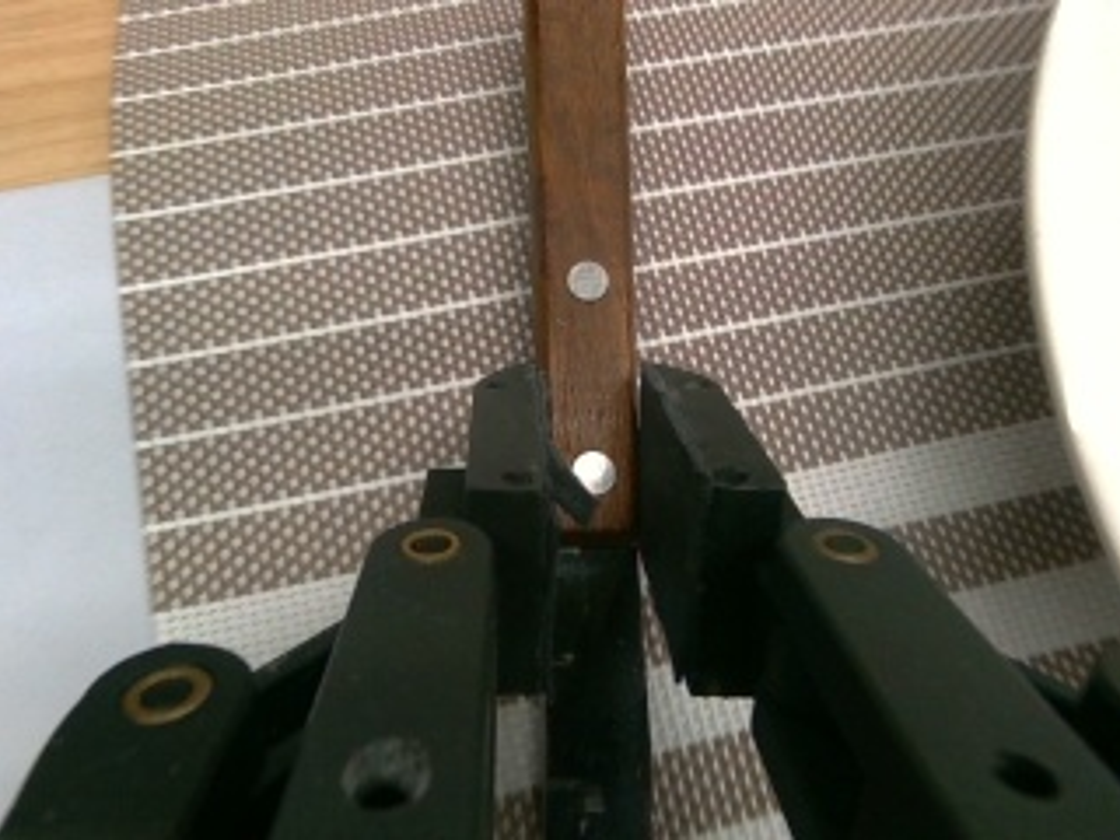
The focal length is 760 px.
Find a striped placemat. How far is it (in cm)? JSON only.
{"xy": [320, 176], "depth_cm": 13.1}
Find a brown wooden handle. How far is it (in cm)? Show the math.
Position in the image: (579, 75)
Endpoints: (537, 272), (631, 269)
Span in pixels = sqrt((631 - 537)**2 + (272 - 269)**2) = 94 px
Actual span ~ 1.3 cm
Depth = focal length * actual span / span in pixels = 760 * 1.3 / 94 = 10.5 cm
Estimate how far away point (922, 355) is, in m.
0.124
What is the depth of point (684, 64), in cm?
13.9
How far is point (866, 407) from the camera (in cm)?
12.1
